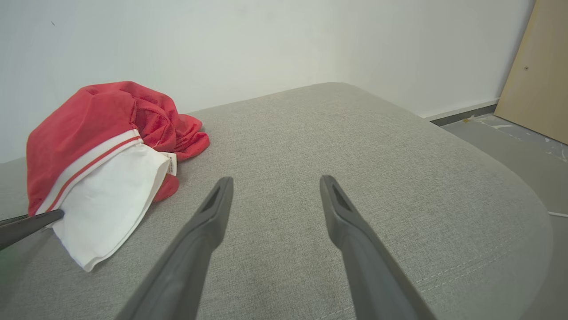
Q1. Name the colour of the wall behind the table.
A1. The wall is white.

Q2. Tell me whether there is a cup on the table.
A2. No, there is no cup on the table.

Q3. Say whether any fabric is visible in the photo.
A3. Yes, there is.

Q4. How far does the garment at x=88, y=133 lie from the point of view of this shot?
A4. 21.7 centimetres

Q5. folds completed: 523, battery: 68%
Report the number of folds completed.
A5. 523 folds

